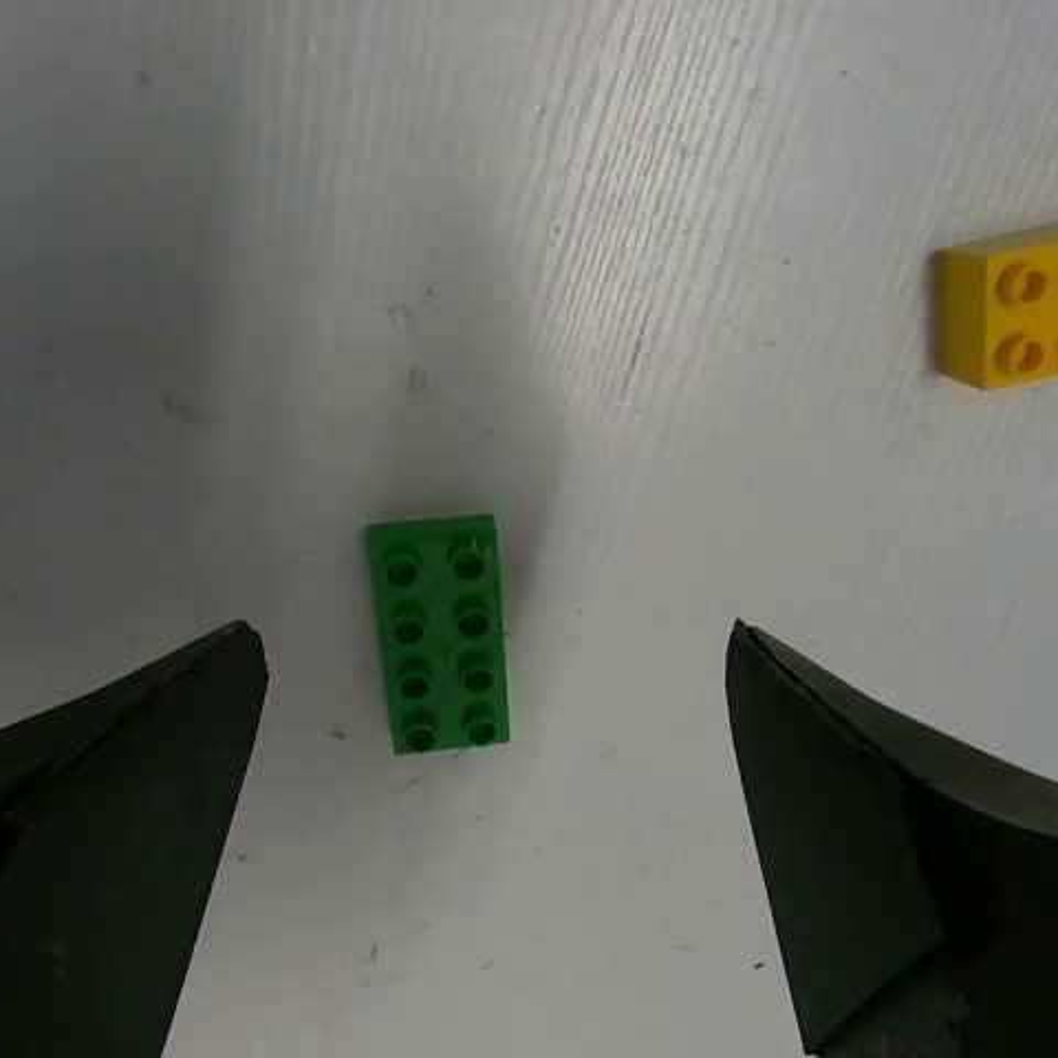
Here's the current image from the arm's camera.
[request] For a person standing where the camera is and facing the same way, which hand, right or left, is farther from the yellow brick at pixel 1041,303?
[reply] left
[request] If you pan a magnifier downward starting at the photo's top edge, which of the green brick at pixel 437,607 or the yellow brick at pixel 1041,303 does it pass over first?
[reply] the yellow brick
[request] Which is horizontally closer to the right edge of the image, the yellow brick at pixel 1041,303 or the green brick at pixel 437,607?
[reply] the yellow brick
